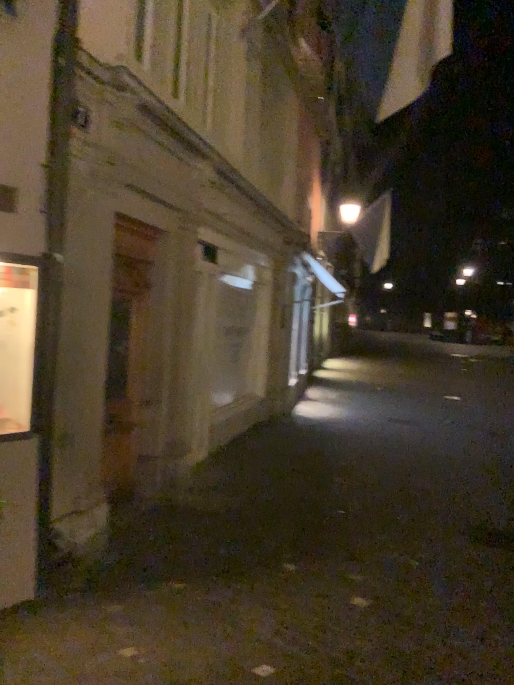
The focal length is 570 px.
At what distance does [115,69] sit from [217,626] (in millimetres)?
3317

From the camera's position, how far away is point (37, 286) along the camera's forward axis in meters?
3.15

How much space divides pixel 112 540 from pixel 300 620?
1567mm

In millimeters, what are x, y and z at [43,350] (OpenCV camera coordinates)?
(-1188, 87, 3197)

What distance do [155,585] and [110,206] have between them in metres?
2.49

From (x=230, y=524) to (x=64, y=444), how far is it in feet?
5.79

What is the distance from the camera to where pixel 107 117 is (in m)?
3.64

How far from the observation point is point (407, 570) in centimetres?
409

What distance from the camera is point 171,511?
16.1 feet

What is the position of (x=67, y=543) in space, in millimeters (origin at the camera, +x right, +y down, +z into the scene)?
(-1211, 1335, 3676)

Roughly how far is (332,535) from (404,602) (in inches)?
44.5

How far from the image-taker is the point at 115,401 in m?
4.86

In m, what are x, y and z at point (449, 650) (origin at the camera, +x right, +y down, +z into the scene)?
(1.04, 1.70, 3.09)

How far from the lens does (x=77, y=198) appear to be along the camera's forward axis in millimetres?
3451

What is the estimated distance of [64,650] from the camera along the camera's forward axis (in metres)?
2.78

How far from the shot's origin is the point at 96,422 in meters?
3.92

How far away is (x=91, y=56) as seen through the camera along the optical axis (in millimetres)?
3404

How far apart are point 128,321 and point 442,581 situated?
10.3ft
